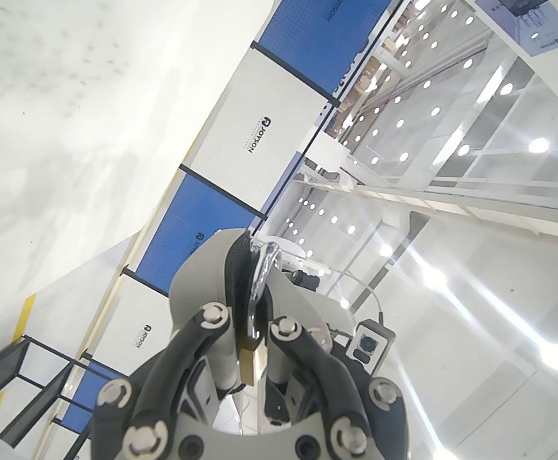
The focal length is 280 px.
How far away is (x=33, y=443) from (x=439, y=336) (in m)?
9.19

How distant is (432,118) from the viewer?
8.53 metres

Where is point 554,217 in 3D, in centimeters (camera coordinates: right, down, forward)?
(508.0, -25.2, 515.9)

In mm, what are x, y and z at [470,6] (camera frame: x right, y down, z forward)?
(1924, -2256, 2905)

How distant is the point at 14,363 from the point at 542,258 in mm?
9098

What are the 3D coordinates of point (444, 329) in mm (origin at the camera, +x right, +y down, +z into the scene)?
(4482, 2666, 7391)

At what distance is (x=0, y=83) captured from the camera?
5.90 inches

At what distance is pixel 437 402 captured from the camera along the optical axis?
6.92 meters

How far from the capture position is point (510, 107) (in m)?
6.47

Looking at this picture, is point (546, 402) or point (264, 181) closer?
point (264, 181)

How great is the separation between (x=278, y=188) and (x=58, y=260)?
299.7 cm

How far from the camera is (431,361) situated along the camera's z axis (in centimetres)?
735.6

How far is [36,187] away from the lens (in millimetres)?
236

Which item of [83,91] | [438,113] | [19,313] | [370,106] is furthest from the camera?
[370,106]

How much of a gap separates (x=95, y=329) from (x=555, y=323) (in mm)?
9001

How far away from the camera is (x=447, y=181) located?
7.72 meters

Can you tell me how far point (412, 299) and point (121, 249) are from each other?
7.99 meters

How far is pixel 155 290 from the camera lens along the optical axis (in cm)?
357.0

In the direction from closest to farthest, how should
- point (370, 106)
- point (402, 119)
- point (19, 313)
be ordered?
1. point (19, 313)
2. point (402, 119)
3. point (370, 106)

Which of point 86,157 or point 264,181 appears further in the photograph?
point 264,181

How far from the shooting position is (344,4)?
2.85 metres

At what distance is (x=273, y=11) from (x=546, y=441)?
9061 millimetres

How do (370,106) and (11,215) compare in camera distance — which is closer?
(11,215)
